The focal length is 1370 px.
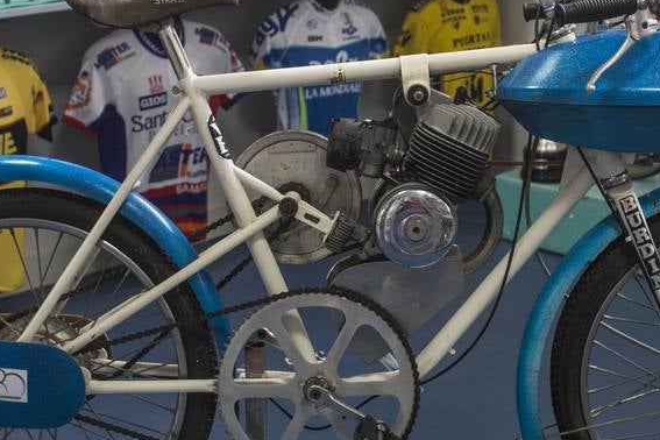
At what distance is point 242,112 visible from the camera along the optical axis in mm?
4847

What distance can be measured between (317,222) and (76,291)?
0.45 metres

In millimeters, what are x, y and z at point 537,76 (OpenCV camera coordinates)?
(327, -227, 2148)

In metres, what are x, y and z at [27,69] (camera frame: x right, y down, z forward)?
(-0.88, -0.44, 4.02)

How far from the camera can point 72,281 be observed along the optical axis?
90.2 inches

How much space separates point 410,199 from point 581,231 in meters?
2.49

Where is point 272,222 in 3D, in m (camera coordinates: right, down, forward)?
(-0.10, 0.00, 2.32)

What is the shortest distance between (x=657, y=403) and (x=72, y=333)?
1740 millimetres

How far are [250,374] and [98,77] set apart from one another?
204cm

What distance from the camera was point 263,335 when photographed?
91.2 inches

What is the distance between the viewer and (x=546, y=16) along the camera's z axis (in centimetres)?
214

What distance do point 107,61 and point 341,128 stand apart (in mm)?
2080

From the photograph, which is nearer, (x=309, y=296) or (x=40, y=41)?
(x=309, y=296)

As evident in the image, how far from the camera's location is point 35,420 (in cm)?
232

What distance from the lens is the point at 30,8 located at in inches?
151

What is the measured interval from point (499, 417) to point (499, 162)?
1371mm

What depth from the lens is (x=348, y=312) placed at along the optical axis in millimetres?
2260

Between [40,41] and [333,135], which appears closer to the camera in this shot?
[333,135]

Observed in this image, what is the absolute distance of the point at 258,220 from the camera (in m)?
2.30

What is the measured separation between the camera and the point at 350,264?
232cm

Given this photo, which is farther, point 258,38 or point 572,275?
point 258,38
